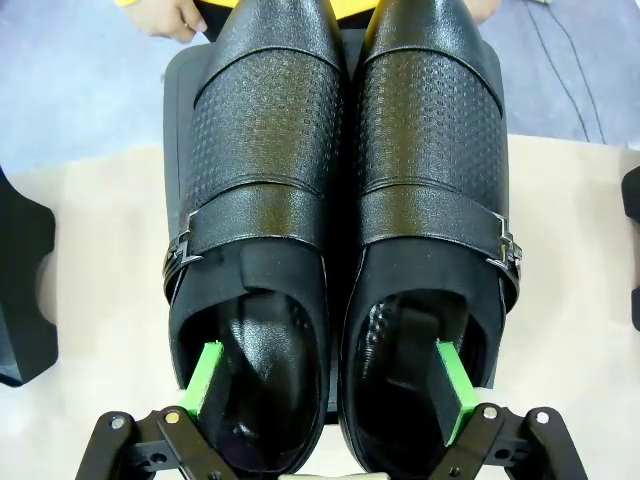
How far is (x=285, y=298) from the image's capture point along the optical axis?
0.368 ft

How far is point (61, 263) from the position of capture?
0.312 metres

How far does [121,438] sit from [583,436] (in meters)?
0.390

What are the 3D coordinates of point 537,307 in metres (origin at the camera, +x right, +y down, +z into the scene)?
(0.190, 0.053, 0.275)

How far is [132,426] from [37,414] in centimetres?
38.8

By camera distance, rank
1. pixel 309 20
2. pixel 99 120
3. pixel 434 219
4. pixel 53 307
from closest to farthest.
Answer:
1. pixel 434 219
2. pixel 309 20
3. pixel 53 307
4. pixel 99 120

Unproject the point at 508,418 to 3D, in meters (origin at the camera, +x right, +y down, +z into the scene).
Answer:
(0.054, 0.049, 0.086)

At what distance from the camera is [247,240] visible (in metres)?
0.112

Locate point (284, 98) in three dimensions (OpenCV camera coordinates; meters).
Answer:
(-0.014, -0.058, 0.134)

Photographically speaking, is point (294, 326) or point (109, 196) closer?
point (294, 326)

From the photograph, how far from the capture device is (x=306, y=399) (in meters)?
0.120

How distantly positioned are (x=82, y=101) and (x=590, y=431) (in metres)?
1.819

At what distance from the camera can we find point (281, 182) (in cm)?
12.3

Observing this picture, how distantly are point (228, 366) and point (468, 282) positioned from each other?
0.282 ft

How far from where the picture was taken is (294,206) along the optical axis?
0.120 metres

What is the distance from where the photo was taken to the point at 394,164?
0.123 meters

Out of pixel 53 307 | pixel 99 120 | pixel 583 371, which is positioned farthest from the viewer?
pixel 99 120

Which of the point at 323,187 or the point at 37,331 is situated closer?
the point at 323,187

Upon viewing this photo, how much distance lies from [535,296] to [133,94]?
1437 mm

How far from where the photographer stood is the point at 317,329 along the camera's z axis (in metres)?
0.114

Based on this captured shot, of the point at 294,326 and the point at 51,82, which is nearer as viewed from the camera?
the point at 294,326

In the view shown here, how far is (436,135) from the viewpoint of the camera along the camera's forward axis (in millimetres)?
126

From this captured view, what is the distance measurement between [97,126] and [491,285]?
1518 mm
